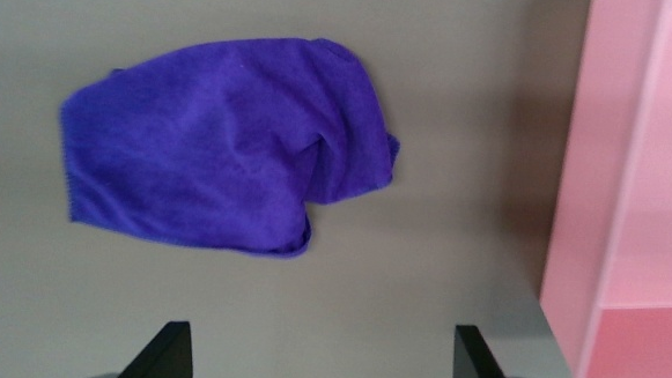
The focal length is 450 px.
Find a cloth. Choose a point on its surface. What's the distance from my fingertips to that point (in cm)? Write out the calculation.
Where the fingertips would meet: at (327, 333), depth ≈ 16.4 cm
Cloth: at (200, 146), depth ≈ 37.3 cm
Forward = object depth − fingertip depth = 37.3 − 16.4 = 20.9 cm
Right of the fingertips ≈ -11.9 cm
Down from the fingertips ≈ -8.0 cm
Distance = √(forward² + right² + down²) = √(20.9² + (-11.9)² + (-8.0)²) = 25.3 cm
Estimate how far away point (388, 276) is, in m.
0.432
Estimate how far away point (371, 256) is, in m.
0.423
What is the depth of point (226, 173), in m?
0.385
